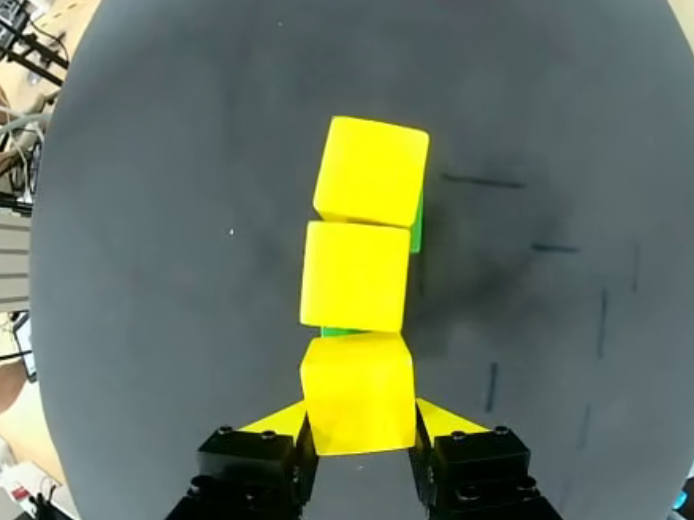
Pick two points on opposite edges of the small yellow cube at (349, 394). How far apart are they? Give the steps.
Actual size ≈ 2.9 cm
Edges: (304, 398), (412, 389)
Size in pixels = √((412 − 304)² + (398 − 389)²) = 108 px
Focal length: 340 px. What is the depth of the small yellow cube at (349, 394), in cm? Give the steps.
Distance from the camera = focal length × actual size / size in pixels = 340 × 2.9 / 108 = 9.1 cm
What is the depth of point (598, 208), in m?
0.186
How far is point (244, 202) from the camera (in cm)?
18.0
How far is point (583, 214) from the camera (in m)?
0.186
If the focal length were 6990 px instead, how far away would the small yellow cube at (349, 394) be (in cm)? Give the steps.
Distance from the camera = focal length × actual size / size in pixels = 6990 × 2.9 / 108 = 187.7 cm
